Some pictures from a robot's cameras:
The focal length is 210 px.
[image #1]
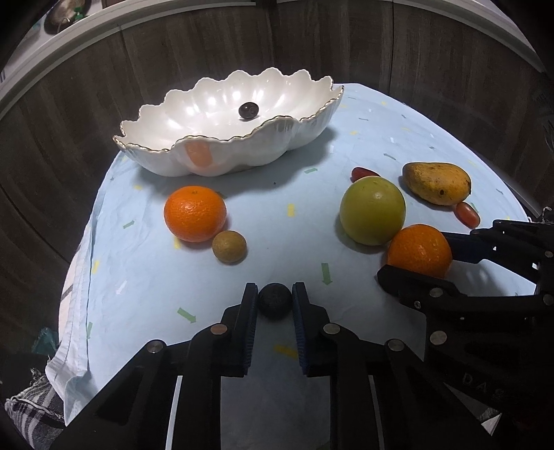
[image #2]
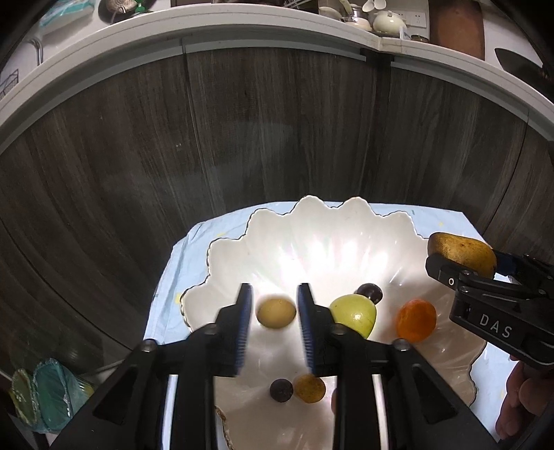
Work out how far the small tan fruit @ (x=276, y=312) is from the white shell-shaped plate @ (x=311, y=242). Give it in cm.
roughly 15.0 centimeters

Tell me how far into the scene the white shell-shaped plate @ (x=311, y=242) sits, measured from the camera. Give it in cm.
roughly 24.8 centimeters

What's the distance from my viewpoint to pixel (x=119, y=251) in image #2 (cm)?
roughly 30.8 centimeters

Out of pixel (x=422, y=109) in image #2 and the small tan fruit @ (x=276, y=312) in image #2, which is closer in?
the small tan fruit @ (x=276, y=312) in image #2

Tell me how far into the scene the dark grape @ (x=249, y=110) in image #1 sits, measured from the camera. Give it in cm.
roughly 26.3 centimeters

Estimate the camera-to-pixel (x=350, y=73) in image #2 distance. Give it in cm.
roughly 34.3 centimeters

